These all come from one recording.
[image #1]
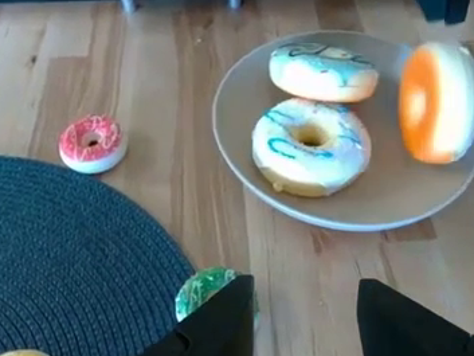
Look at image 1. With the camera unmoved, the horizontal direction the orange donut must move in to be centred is left.
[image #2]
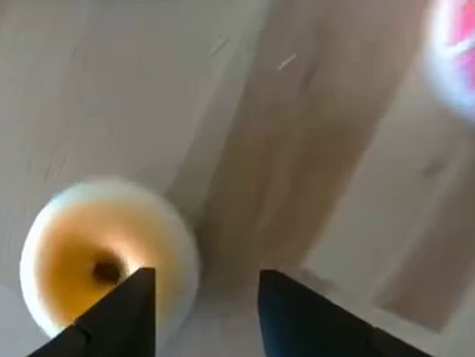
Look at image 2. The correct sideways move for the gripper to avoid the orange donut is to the right.
